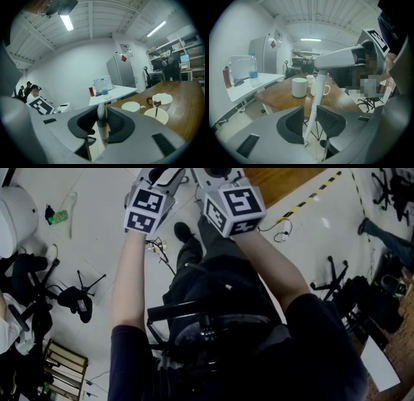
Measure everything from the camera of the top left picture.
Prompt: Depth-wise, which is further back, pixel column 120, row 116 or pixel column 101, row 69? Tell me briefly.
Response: Pixel column 101, row 69 is more distant.

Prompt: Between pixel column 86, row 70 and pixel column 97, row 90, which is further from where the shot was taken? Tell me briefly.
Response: Pixel column 86, row 70, it's more distant.

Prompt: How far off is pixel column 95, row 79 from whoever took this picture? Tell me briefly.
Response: Estimated at 0.79 m.

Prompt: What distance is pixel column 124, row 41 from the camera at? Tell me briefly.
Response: Maybe 1.63 m.

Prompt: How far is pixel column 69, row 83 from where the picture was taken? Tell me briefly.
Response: Approximately 1.51 m.

